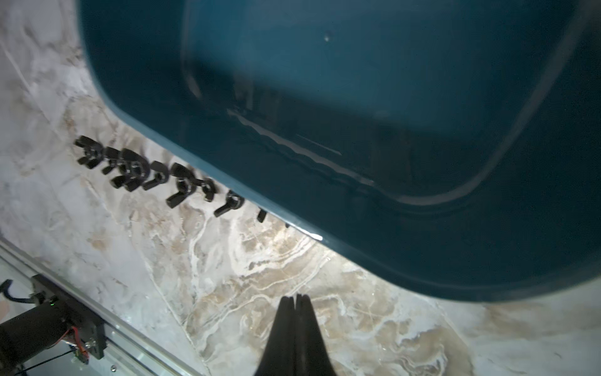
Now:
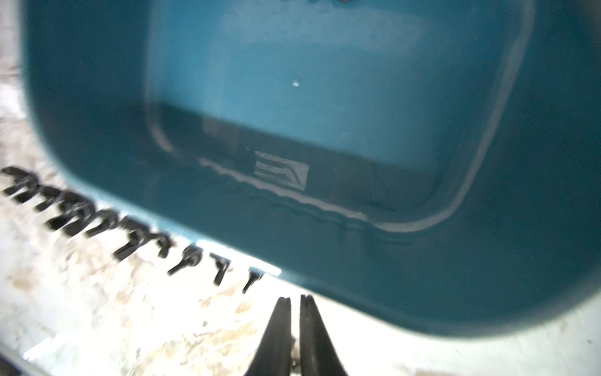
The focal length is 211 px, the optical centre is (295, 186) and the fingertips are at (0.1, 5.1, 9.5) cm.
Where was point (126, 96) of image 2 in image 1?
[164, 49]
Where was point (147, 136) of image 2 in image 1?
[181, 84]
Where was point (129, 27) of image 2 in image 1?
out of view
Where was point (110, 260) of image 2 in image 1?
[165, 213]
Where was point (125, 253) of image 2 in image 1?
[176, 200]
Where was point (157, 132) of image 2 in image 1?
[189, 81]
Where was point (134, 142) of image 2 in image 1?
[169, 87]
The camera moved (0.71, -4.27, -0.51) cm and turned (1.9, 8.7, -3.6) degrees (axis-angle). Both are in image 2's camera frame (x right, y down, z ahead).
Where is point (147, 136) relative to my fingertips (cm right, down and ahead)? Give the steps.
In image 1: (181, 84)
Lens distortion: small
Without the rotation = (181, 84) rotated by (-1.9, -8.7, 3.6) degrees = (145, 74)
Disparity in y = 74 - 136 = -62 px
Pixels from centre = 74 - 186 = -112 px
Depth = (focal length · move down - pixels from centre · move ahead) / disparity = (211 · (-4.27) - (-112) · (-0.51)) / (-62) = (-900.97 - 57.12) / (-62) = -958.09 / (-62) = 15.5 cm
Right of the camera ≈ -10.9 cm
Down from the camera ≈ -3.5 cm
Offset = (right, down, depth) - fingertips = (-10.9, -3.5, 15.5) - (0.1, 5.1, 9.5) = (-11.0, -8.6, 6.0) cm
Between the fingers? no
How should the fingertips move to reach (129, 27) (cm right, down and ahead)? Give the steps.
In image 1: out of view, so can't triangulate
Depth ≈ 13.3 cm
Right of the camera ≈ -10.5 cm
Down from the camera ≈ -9.4 cm
Offset = (right, down, depth) - fingertips = (-10.5, -9.4, 13.3) - (0.1, 5.1, 9.5) = (-10.6, -14.5, 3.8) cm
Between the fingers? no
